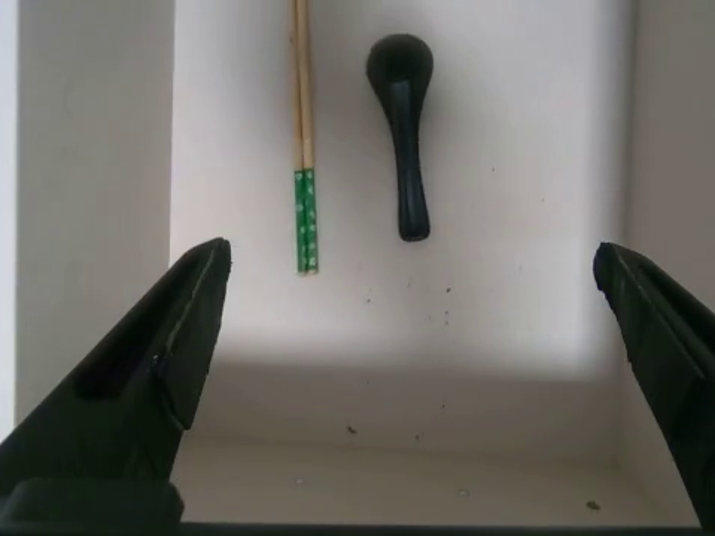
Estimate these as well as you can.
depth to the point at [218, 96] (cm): 36
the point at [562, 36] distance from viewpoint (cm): 33
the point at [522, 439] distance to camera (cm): 34
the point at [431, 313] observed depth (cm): 35
